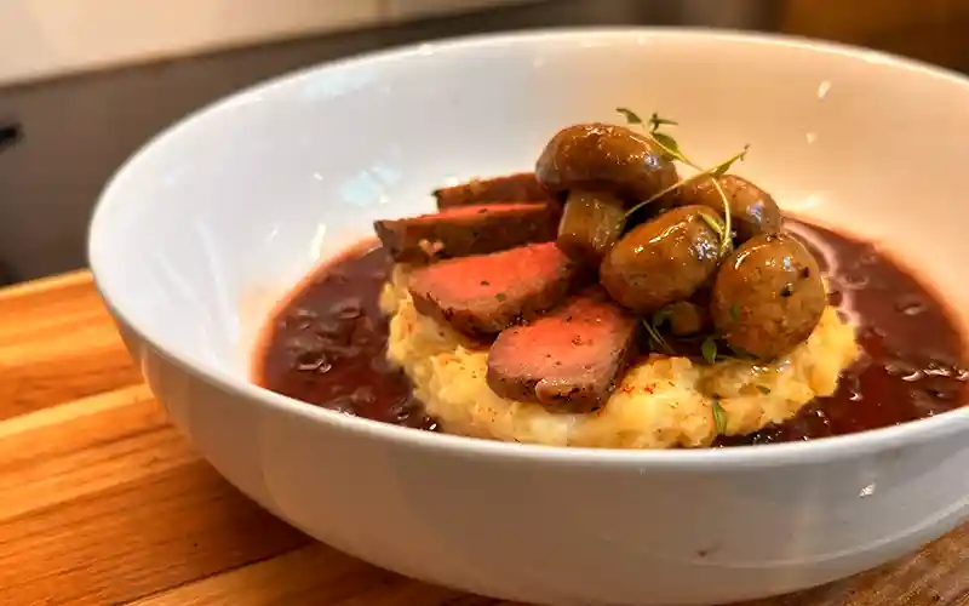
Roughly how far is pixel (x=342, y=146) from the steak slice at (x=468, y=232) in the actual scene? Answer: about 8.0 cm
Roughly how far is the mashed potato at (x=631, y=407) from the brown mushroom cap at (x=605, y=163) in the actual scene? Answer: about 6.2 cm
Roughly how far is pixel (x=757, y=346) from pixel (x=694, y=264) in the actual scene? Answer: about 2.3 cm
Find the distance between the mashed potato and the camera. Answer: about 37.0 cm
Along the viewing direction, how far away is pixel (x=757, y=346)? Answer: about 37.8 cm
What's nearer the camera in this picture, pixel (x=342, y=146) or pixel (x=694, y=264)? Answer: pixel (x=694, y=264)
